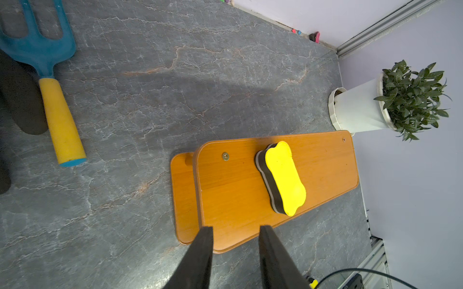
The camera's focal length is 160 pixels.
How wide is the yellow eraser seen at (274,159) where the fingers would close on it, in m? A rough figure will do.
About 0.04 m, judging by the image.
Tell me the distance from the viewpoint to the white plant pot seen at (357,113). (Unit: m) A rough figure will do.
It's 0.48 m away.
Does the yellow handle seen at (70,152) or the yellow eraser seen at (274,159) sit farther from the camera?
That would be the yellow handle.
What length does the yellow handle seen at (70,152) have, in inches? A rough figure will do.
4 in.
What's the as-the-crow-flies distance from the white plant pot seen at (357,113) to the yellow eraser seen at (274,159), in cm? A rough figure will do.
I'd say 46 cm.
